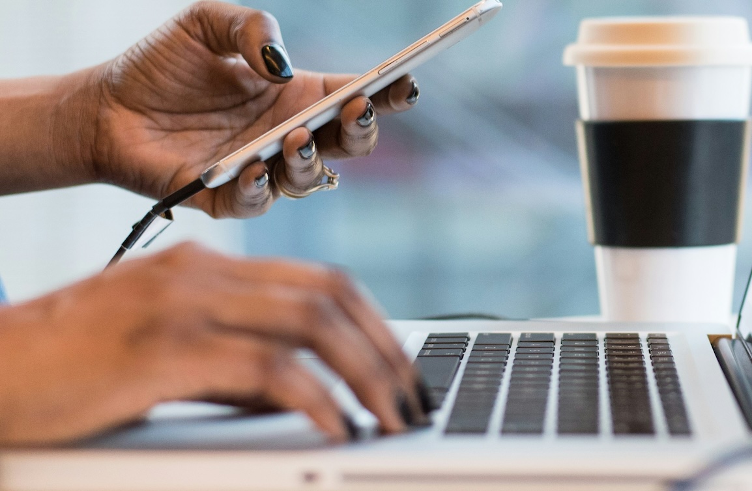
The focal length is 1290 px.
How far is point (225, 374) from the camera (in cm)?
37.7
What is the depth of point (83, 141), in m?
0.648
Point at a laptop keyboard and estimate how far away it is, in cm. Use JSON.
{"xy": [562, 373], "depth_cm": 44.9}
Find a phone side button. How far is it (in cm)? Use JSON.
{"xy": [404, 57], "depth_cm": 53.3}
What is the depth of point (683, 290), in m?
0.619
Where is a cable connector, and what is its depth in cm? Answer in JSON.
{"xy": [156, 220], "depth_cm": 58.5}
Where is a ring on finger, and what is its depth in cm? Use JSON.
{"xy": [307, 193], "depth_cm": 62.6}
